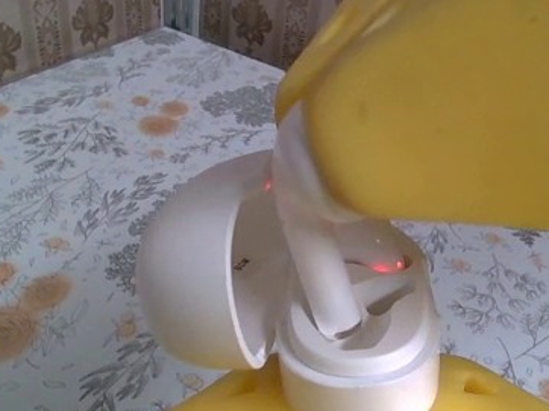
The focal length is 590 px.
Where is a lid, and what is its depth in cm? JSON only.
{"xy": [213, 258], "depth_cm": 6.4}
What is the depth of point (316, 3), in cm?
78.4
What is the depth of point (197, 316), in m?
0.064
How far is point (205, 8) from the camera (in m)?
0.871
